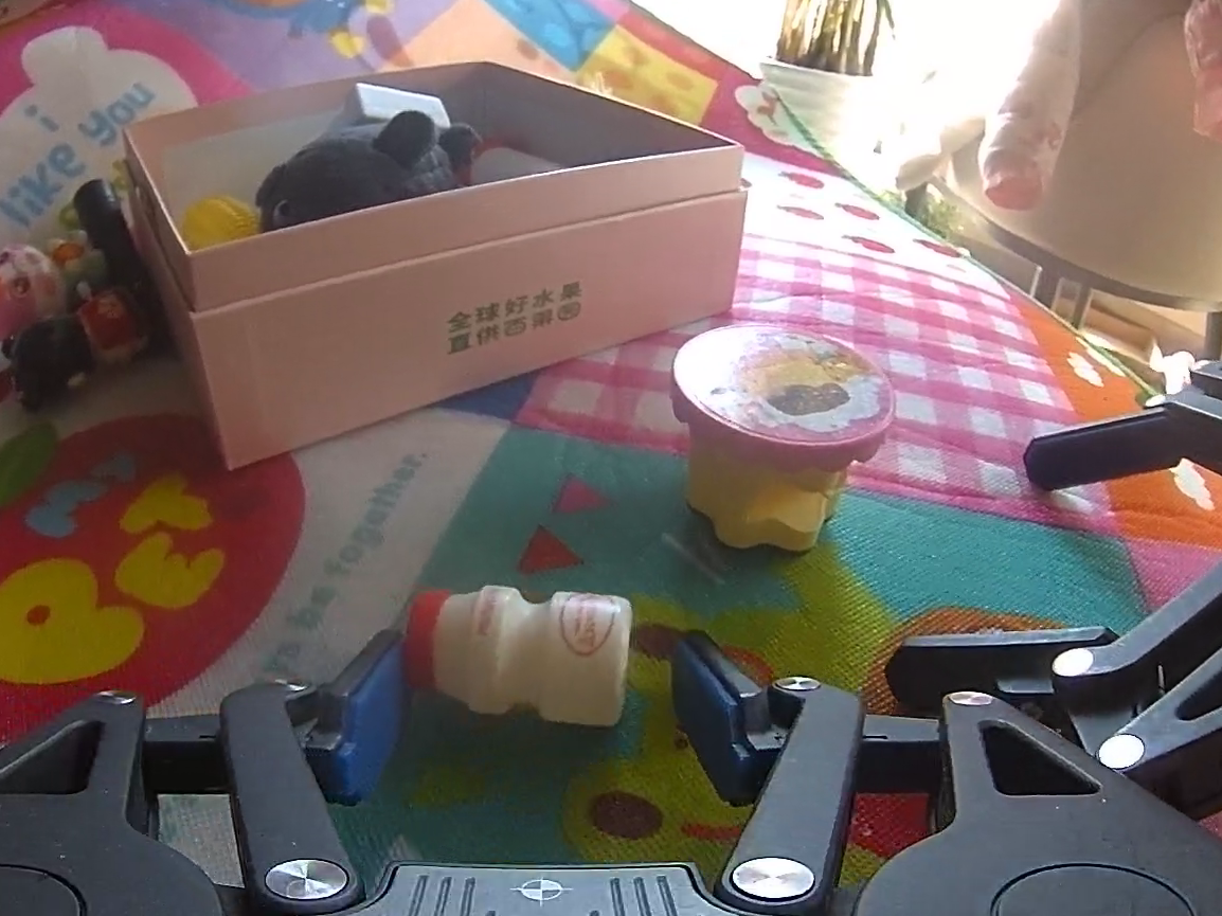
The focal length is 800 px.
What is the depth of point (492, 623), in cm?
13.6
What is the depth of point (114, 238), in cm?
31.0
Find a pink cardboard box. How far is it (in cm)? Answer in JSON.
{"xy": [338, 324], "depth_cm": 21.2}
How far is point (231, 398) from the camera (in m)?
0.206
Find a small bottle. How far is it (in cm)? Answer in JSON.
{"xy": [491, 649], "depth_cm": 13.4}
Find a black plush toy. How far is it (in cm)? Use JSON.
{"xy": [356, 166], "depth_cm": 24.7}
